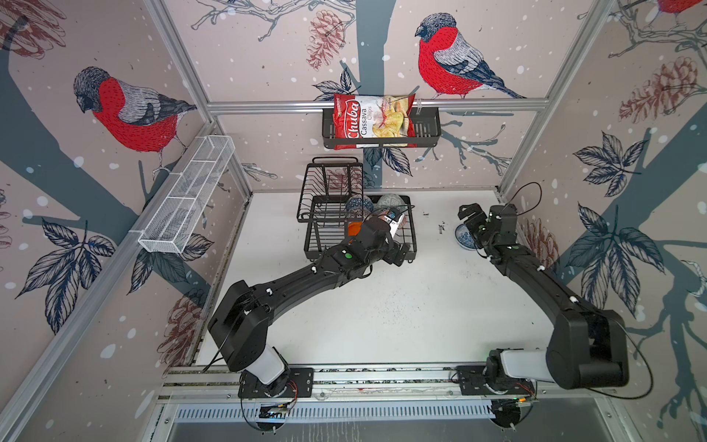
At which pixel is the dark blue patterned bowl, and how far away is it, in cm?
(359, 204), 114.0 cm
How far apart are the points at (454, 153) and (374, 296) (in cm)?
69.9
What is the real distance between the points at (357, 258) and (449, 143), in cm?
75.6
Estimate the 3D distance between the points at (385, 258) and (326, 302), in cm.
30.7
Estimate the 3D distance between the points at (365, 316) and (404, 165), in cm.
67.7
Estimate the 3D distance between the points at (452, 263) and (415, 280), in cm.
16.6
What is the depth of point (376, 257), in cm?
66.9
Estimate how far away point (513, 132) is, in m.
1.08
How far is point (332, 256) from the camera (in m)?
0.59
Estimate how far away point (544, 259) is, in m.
1.01
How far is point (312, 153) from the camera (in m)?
1.15
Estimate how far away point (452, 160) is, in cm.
118.7
